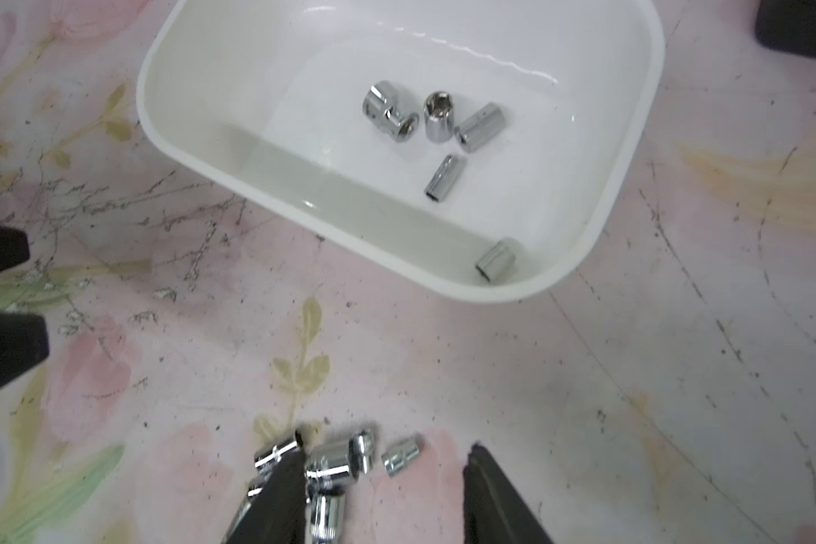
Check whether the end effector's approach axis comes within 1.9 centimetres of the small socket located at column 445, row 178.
nope

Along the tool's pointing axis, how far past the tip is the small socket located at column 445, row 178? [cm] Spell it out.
sixteen centimetres

